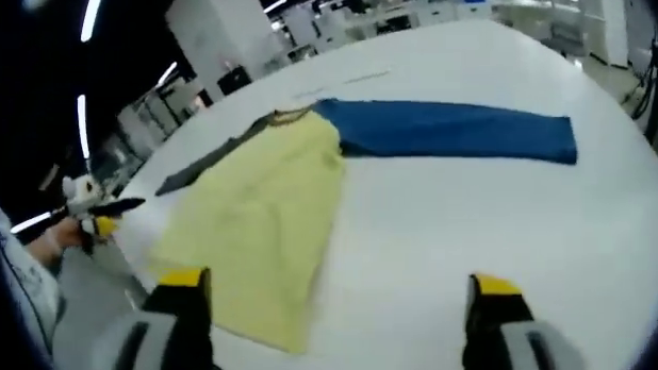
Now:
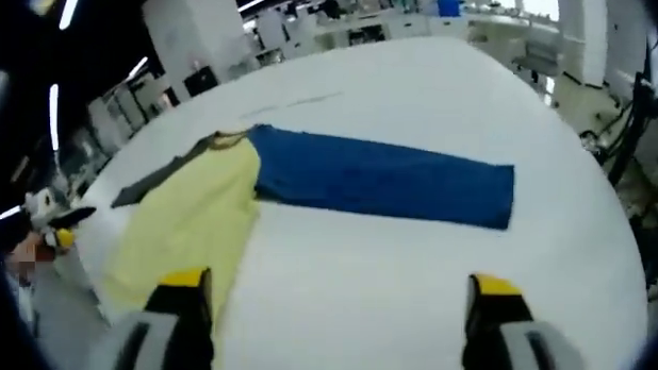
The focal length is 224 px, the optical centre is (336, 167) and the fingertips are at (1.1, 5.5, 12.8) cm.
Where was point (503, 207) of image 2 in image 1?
[568, 146]
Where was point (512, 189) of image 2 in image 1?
[572, 134]
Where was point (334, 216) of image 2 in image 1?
[427, 162]
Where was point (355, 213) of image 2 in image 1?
[444, 156]
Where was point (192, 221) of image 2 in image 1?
[262, 189]
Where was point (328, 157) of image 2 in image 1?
[406, 117]
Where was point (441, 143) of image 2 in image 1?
[500, 100]
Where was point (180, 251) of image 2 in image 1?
[252, 219]
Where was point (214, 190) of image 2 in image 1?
[286, 158]
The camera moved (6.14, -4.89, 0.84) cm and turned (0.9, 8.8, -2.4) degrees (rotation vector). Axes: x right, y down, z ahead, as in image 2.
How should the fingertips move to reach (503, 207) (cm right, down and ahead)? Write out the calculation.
Match in image 1: (568, 146)
Lens distortion: too large to triangulate
Depth by eye ≈ 16.4 cm
Right of the camera ≈ 15.5 cm
Down from the camera ≈ 3.7 cm
From the fingertips = (right, down, depth) − fingertips = (15.5, 3.7, 16.4) − (1.1, 5.5, 12.8) = (14.4, -1.8, 3.6) cm
If I closed now, would that point be between the fingertips? no
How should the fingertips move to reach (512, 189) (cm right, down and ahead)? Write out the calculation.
Match in image 1: (572, 134)
Lens distortion: too large to triangulate
Depth by eye ≈ 17.2 cm
Right of the camera ≈ 17.6 cm
Down from the camera ≈ 2.2 cm
From the fingertips = (right, down, depth) − fingertips = (17.6, 2.2, 17.2) − (1.1, 5.5, 12.8) = (16.5, -3.3, 4.4) cm
If I closed now, would that point be between the fingertips? no
